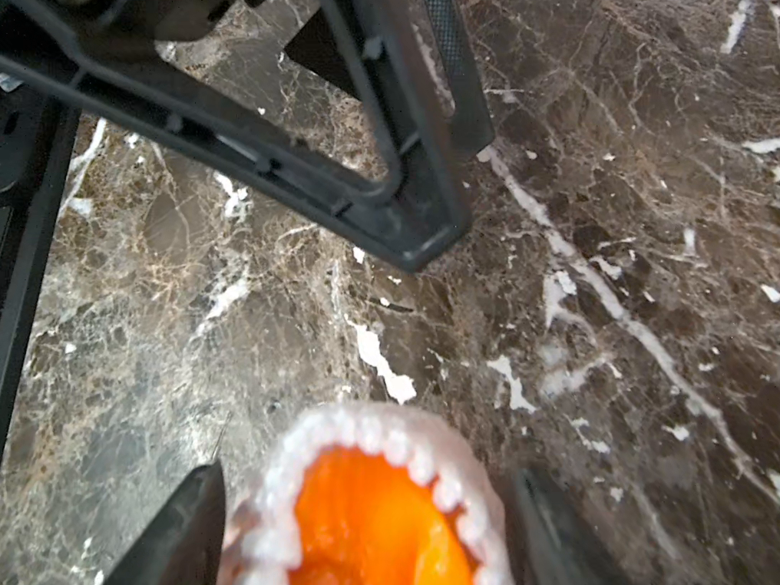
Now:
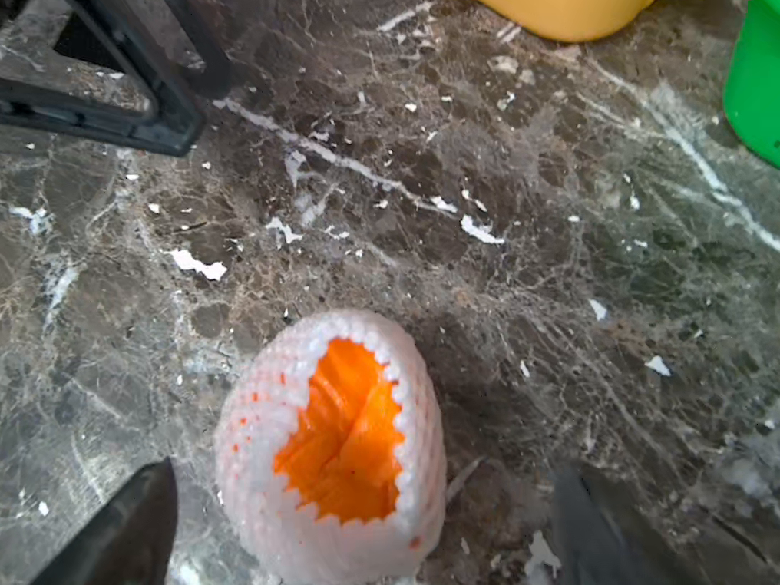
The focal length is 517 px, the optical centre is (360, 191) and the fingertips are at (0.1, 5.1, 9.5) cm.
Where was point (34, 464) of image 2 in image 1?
[113, 511]
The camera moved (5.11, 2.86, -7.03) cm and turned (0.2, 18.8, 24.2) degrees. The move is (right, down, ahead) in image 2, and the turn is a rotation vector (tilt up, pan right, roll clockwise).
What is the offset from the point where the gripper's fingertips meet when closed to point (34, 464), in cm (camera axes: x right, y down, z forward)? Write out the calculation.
In image 1: (113, 511)
Lens distortion: small
Without the rotation = (113, 511) rotated by (-0.2, -18.8, -24.2) degrees = (68, 702)
Parallax in y = 702 - 464 = 238 px
Pixels from centre = 702 - 191 = 511 px
Depth = (focal length · move down - pixels from centre · move ahead) / parallax = (517 · 2.86 - 511 · (-7.03)) / 238 = (1478.62 - (-3592.33)) / 238 = 5070.95 / 238 = 21.3 cm
Right of the camera ≈ -13.5 cm
Down from the camera ≈ 10.5 cm
From the fingertips = (right, down, depth) - fingertips = (-13.5, 10.5, 21.3) - (0.1, 5.1, 9.5) = (-13.6, 5.4, 11.8) cm
Between the fingers? no
